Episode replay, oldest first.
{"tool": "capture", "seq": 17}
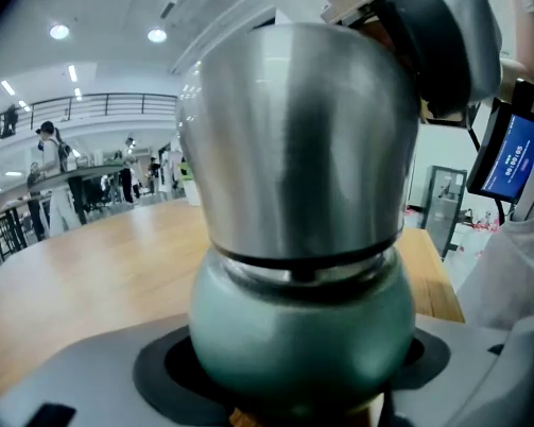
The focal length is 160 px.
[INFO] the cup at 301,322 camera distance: 0.056 m
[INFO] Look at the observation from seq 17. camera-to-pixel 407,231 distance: 0.286 m
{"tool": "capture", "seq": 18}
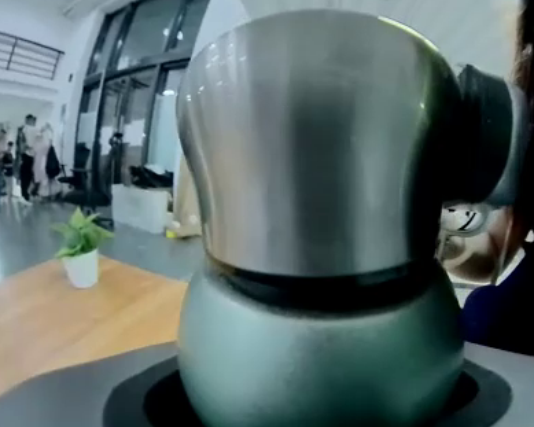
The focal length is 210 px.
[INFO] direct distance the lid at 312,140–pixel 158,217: 2.932 m
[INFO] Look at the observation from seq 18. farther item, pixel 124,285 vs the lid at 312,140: pixel 124,285
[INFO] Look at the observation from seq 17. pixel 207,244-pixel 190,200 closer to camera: pixel 207,244
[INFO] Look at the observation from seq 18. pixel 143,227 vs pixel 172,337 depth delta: 2.329 m
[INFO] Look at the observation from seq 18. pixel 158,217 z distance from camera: 2.622 m
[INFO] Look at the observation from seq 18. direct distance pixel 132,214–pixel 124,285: 2.656 m
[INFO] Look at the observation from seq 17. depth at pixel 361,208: 0.059 m
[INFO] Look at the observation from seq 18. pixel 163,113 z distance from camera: 3.269 m
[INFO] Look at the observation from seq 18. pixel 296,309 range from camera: 0.054 m
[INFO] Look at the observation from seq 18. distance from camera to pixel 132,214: 2.747 m
